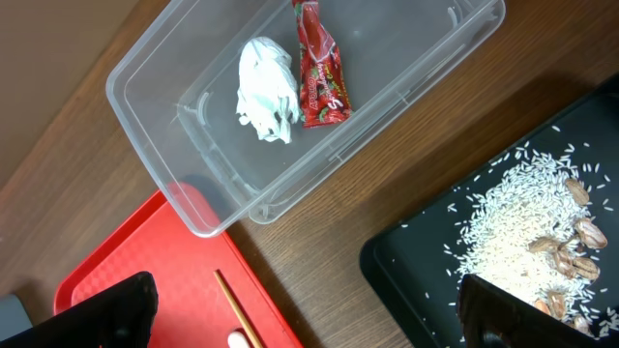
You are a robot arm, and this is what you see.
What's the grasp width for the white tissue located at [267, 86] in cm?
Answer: For the white tissue located at [267, 86], the width is 6.2 cm.
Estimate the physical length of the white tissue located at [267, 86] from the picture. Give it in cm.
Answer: The estimated length of the white tissue located at [267, 86] is 10.4 cm.
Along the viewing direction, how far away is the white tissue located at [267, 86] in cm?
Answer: From where the picture was taken, the white tissue located at [267, 86] is about 31.9 cm away.
